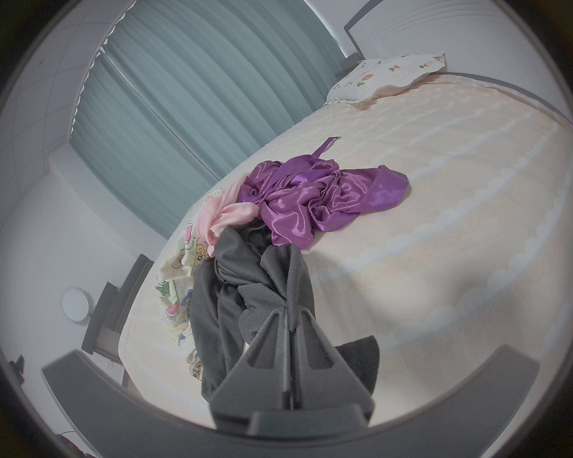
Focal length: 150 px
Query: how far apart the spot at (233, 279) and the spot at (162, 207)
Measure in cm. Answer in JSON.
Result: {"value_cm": 242.7}
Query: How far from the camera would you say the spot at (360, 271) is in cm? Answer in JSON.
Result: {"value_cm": 13.9}
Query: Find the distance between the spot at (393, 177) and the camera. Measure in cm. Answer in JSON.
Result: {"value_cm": 15.3}
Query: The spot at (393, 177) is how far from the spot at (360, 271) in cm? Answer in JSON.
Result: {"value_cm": 11.5}
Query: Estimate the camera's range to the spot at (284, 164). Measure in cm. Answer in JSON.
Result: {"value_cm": 25.4}
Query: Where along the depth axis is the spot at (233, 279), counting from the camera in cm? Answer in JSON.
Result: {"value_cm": 17.7}
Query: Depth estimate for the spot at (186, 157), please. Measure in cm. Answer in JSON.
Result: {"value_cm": 141.3}
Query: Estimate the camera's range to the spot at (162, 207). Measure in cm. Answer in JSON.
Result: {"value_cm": 185.1}
